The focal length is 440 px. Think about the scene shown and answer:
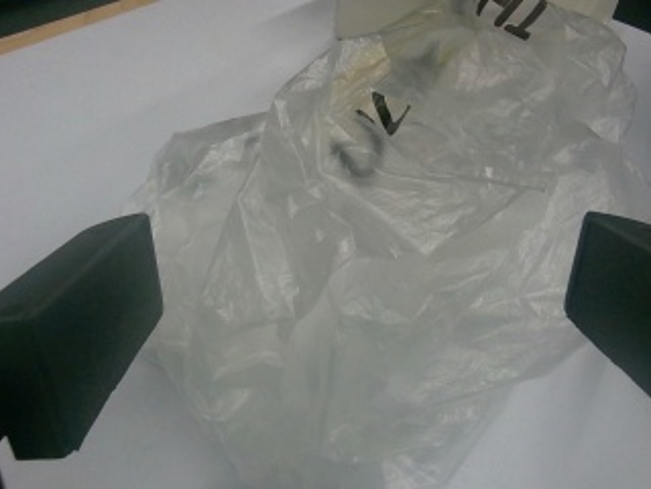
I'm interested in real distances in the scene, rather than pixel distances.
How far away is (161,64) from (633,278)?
0.374m

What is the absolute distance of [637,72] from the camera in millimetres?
471

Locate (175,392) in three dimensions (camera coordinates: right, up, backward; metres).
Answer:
(-0.069, -0.068, -0.205)

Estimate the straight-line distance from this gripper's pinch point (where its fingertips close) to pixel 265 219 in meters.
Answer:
0.049

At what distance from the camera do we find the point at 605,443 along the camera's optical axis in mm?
223

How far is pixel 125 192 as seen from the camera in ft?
0.892

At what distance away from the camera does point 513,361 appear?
0.184 metres

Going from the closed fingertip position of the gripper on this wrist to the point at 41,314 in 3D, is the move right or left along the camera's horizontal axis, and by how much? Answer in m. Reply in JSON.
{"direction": "left", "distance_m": 0.049}

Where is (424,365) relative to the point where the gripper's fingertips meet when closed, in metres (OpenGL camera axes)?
(0.030, -0.049, -0.075)

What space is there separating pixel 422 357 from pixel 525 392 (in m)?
0.088

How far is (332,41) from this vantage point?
426mm

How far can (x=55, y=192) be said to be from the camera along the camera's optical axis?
264mm

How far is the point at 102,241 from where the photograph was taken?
0.075 m

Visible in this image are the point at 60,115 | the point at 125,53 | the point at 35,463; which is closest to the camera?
the point at 35,463

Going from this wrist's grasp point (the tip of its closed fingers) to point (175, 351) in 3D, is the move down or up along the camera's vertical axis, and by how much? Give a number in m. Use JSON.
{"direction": "down", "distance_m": 0.048}

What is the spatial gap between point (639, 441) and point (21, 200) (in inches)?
14.39

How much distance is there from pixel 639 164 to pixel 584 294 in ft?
1.213

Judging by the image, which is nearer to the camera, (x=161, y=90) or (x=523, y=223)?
(x=523, y=223)

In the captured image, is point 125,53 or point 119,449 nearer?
point 119,449

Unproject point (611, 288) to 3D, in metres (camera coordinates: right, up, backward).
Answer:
(0.048, -0.007, -0.073)

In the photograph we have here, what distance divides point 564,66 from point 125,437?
302 millimetres

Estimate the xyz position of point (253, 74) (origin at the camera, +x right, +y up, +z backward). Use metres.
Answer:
(-0.060, 0.142, -0.370)

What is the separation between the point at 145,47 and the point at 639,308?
0.401 m

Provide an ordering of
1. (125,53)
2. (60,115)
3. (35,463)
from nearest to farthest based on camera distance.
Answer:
1. (35,463)
2. (60,115)
3. (125,53)

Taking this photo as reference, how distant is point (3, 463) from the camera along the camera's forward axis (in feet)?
0.582

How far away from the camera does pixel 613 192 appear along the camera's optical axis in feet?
0.698

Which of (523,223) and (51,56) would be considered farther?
(51,56)
